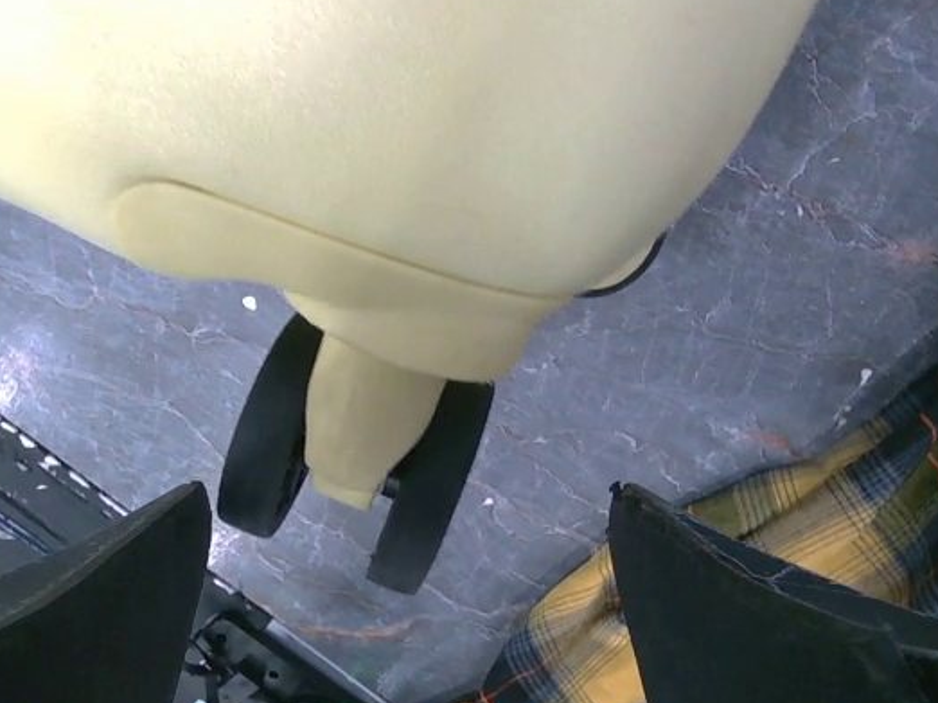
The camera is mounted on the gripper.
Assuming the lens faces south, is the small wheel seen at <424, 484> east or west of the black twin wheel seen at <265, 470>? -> West.
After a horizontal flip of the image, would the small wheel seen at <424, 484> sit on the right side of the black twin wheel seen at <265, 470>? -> No.
